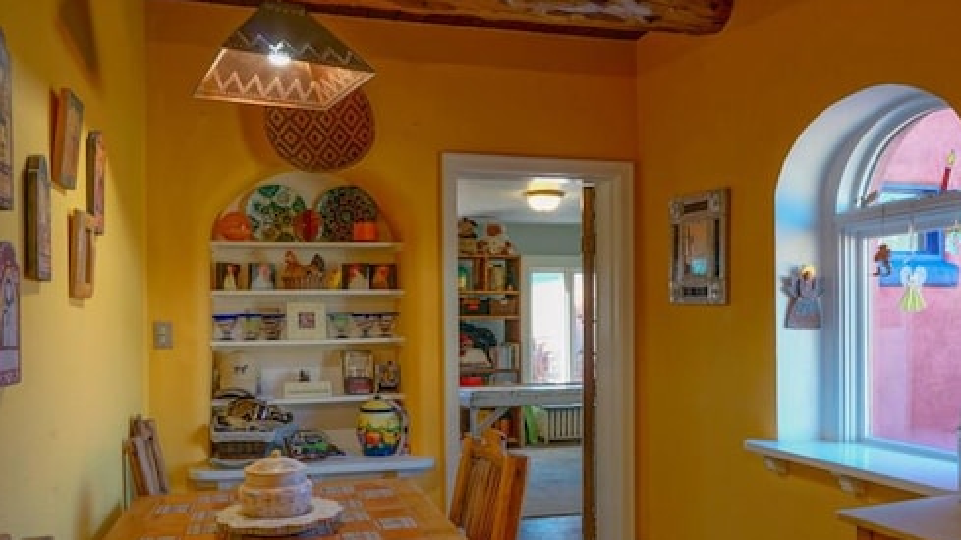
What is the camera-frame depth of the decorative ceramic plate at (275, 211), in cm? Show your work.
Edge pixels: (242, 208), (307, 208)
True span parallel to the image plane ≈ 27.1 cm
Span in the image = 307 - 242 = 65 px
Focal length ≈ 930 px
Distance from the camera = focal length * true span / span in the image = 930 * 27.1 / 65 = 387.7 cm
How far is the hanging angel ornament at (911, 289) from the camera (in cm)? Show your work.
Edge pixels: (912, 267), (912, 313)
True span parallel to the image plane ≈ 14.7 cm
Span in the image = 313 - 267 = 46 px
Distance from the camera = focal length * true span / span in the image = 930 * 14.7 / 46 = 297.2 cm
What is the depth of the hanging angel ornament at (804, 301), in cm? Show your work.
Edge pixels: (803, 265), (803, 330)
True span parallel to the image plane ≈ 22.4 cm
Span in the image = 330 - 265 = 65 px
Distance from the camera = focal length * true span / span in the image = 930 * 22.4 / 65 = 320.5 cm
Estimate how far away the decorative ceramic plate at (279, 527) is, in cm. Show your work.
Edge pixels: (215, 522), (343, 512)
True span parallel to the image plane ≈ 31.8 cm
Span in the image = sqrt((343 - 215)^2 + (522 - 512)^2) = 128 px
Distance from the camera = focal length * true span / span in the image = 930 * 31.8 / 128 = 231.0 cm
